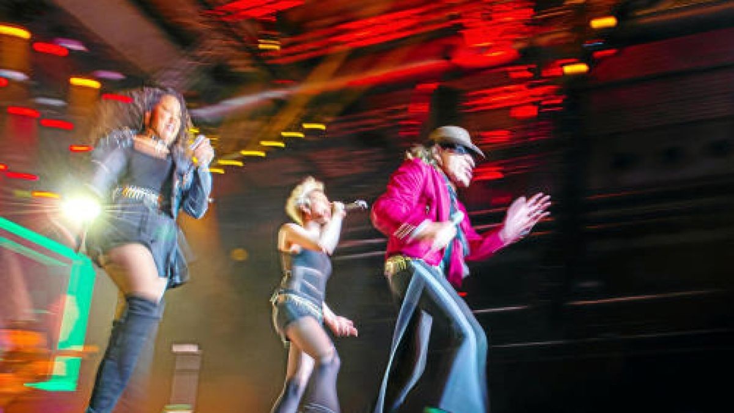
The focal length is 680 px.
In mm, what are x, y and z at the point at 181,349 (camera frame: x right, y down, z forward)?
(-1084, 836, 3959)

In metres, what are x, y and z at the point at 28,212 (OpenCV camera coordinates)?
(-2.34, 0.04, 4.70)

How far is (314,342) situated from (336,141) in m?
2.07

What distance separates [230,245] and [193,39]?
1.78 m

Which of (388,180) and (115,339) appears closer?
(115,339)

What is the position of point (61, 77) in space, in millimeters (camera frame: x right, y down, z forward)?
(-2235, -944, 4961)

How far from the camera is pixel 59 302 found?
14.7 feet

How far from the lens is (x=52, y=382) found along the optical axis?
13.5 feet

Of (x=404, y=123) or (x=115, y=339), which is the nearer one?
(x=115, y=339)

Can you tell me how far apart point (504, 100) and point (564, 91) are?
1.42ft

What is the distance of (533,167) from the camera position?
14.4 feet

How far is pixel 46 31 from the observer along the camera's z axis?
4824 mm

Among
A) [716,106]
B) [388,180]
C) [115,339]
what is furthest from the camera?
[388,180]

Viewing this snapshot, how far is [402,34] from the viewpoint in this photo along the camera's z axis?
5008 millimetres

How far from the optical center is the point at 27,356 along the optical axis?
3852 mm

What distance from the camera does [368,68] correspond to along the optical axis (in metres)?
5.14

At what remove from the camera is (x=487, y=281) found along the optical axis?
14.2 feet

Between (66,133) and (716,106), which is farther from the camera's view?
(66,133)

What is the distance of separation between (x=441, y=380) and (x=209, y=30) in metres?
3.51

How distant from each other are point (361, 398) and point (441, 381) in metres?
1.26

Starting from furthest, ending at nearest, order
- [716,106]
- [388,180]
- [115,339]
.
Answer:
[388,180] → [716,106] → [115,339]

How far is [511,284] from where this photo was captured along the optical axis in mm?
4273

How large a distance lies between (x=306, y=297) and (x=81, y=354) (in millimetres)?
1828
